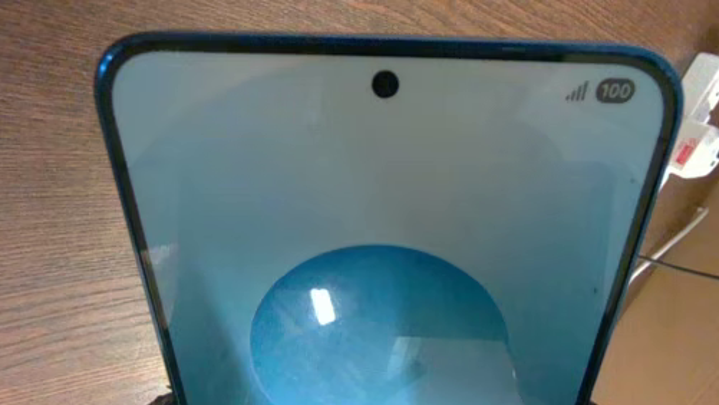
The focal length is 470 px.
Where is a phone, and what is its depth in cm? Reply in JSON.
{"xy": [389, 187], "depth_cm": 5.9}
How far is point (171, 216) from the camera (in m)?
0.062
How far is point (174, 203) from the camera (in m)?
0.061
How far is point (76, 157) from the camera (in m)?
0.158
